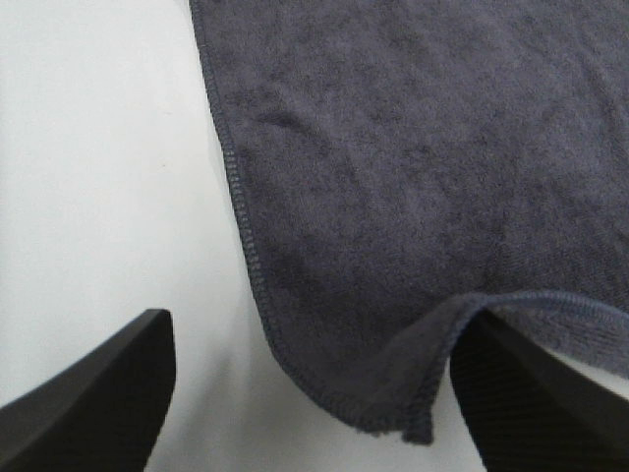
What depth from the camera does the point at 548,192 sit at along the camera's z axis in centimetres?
22.6

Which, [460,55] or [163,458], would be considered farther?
[460,55]

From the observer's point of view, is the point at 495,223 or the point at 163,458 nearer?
the point at 163,458

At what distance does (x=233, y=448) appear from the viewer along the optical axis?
16.9 cm

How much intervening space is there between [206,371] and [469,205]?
0.133m

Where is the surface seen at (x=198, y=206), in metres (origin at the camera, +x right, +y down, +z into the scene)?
(-0.051, -0.003, 0.216)

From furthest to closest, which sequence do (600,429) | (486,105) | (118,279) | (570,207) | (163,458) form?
1. (486,105)
2. (570,207)
3. (118,279)
4. (163,458)
5. (600,429)

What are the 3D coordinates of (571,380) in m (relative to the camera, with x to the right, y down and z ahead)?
(0.045, 0.029, 0.084)

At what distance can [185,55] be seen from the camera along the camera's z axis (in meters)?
0.263

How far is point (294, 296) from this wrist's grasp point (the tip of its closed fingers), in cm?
7.5

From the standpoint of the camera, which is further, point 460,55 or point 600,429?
point 460,55

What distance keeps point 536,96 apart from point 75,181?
0.232m

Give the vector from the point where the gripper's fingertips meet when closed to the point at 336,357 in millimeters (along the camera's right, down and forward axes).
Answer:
(9, 22, 63)

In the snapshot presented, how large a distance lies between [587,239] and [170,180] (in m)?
0.187

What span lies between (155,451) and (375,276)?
0.103m

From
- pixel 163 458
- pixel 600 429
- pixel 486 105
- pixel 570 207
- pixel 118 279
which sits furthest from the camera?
pixel 486 105

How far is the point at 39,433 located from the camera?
2.66 inches

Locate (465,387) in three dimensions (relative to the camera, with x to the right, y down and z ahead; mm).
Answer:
(35, 40, 113)

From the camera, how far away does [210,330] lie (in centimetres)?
18.9

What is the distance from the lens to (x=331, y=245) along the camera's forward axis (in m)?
0.207

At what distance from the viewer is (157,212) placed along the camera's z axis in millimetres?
214

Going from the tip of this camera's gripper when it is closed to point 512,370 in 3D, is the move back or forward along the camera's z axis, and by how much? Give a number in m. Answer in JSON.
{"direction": "back", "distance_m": 0.030}

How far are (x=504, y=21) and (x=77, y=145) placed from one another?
244mm

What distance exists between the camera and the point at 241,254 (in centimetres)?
20.6

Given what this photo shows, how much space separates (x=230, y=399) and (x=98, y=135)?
5.49 inches

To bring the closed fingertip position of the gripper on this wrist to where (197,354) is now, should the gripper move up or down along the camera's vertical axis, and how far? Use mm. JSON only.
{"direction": "down", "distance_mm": 21}

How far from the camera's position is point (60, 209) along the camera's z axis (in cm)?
21.2
